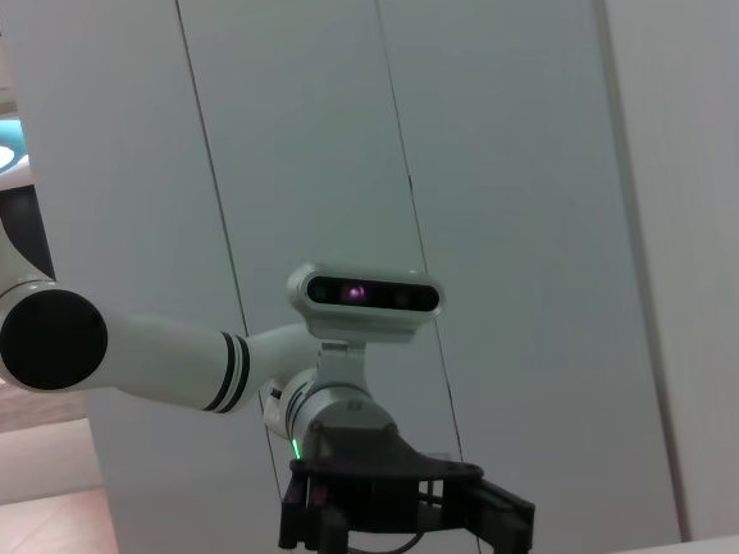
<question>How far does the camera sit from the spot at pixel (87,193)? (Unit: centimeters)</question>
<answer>147.9 centimeters from the camera.</answer>
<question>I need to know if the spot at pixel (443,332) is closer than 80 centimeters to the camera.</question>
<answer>no</answer>
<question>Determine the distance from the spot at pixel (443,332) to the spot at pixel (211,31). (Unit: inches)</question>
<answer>About 26.6 inches, straight-line.</answer>
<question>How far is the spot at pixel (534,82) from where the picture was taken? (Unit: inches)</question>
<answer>Close to 51.0 inches.</answer>
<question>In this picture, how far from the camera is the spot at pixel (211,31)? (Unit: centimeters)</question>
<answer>It's 137.7 centimeters away.</answer>
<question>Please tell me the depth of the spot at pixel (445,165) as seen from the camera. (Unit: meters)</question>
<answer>It's roughly 1.346 meters from the lens.</answer>
